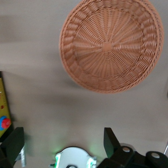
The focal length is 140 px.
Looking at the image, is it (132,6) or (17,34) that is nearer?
(132,6)

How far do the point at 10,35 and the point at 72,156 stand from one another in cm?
55.2

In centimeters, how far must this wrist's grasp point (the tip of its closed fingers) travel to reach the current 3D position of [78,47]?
33.4

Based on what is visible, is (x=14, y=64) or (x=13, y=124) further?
(x=13, y=124)

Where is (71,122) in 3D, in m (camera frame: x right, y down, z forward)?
(-0.056, 0.169, 0.589)

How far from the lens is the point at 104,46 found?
440 millimetres

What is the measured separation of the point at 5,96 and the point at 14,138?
0.501 m

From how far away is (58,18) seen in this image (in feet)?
1.397

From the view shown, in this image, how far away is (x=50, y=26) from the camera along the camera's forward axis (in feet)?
1.433

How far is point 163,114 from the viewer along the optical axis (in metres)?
0.538

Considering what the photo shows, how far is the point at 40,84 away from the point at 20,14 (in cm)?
25.0

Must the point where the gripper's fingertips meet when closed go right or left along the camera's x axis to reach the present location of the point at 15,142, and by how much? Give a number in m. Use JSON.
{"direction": "left", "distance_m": 0.041}

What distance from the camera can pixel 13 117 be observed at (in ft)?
1.978

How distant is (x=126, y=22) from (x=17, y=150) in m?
0.418

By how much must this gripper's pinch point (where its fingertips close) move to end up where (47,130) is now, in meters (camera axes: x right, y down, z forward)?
(-0.146, 0.163, 0.458)

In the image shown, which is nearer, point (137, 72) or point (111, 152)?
point (111, 152)

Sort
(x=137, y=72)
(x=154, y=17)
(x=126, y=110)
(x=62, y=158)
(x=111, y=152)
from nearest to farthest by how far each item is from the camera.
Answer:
(x=111, y=152) < (x=154, y=17) < (x=137, y=72) < (x=126, y=110) < (x=62, y=158)

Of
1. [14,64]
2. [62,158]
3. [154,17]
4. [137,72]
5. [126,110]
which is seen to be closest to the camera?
[154,17]

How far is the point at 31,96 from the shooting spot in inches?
21.68

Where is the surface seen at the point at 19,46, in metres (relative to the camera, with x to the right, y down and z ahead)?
(-0.231, -0.134, 0.470)

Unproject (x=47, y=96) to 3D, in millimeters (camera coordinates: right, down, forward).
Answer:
(-148, 49, 544)

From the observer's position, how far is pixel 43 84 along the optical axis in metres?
0.523

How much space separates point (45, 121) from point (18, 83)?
0.203 metres

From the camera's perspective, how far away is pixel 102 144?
2.052 ft

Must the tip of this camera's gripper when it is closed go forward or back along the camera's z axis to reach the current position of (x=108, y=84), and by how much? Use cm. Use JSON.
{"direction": "forward", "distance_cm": 30.9}

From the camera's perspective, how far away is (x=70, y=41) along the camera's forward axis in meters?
0.427

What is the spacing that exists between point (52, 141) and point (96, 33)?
0.526m
